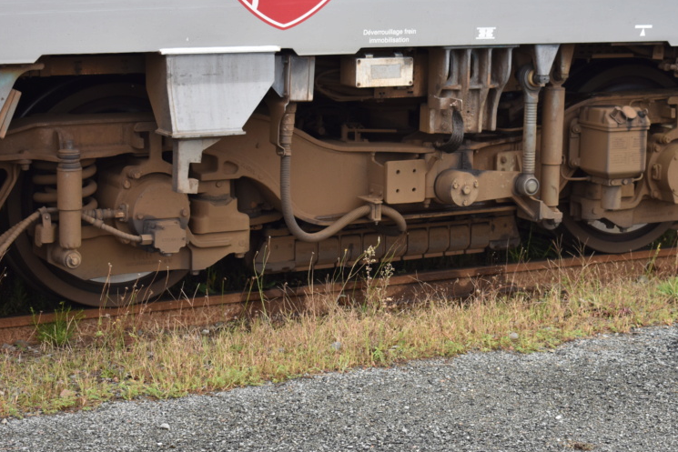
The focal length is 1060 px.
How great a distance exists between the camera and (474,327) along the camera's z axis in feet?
17.6

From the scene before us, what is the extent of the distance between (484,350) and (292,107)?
5.19 feet

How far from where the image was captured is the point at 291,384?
466 cm

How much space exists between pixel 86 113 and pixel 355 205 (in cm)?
166

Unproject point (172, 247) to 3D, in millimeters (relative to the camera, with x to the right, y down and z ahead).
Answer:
(-892, 117, 5757)

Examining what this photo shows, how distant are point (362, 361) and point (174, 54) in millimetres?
1676

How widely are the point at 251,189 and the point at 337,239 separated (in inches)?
26.2

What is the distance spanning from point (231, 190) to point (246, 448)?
2.38 metres

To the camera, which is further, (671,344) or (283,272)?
(283,272)

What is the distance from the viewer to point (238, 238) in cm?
607

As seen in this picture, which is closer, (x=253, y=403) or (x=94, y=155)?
(x=253, y=403)

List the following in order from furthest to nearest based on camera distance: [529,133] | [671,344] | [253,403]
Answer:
1. [529,133]
2. [671,344]
3. [253,403]

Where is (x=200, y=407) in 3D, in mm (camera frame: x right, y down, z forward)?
(-566, 745, 4407)

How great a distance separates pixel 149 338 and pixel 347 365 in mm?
1306

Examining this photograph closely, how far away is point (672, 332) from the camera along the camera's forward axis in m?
5.42

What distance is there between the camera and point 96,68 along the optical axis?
17.2ft

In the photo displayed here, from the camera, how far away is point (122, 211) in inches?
224

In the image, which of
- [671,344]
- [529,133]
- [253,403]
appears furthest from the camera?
[529,133]

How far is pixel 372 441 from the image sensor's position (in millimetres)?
4113

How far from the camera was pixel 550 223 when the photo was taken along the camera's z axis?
6.67m

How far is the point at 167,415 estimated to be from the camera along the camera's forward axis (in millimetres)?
4334

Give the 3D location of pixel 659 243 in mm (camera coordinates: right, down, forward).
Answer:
(2278, 124, 7492)

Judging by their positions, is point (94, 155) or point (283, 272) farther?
point (283, 272)
